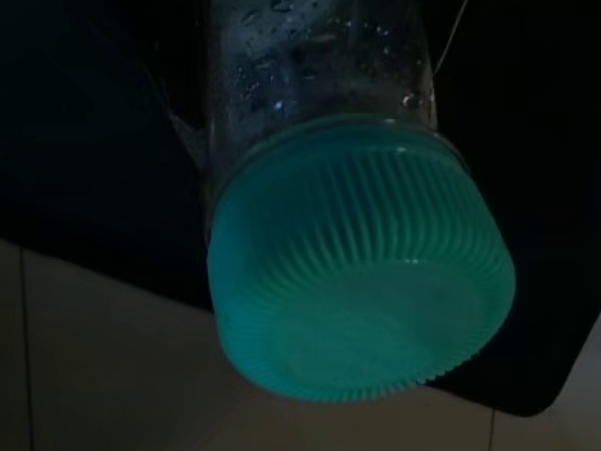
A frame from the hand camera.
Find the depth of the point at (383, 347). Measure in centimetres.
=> roughly 7.5 centimetres
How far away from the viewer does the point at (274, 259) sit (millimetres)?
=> roughly 69 millimetres
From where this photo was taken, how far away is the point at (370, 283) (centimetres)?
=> roughly 6.8 centimetres
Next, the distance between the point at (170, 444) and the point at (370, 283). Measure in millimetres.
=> roughly 837 millimetres
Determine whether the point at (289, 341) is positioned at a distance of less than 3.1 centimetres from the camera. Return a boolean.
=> false
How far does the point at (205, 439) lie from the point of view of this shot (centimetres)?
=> roughly 83.9 centimetres
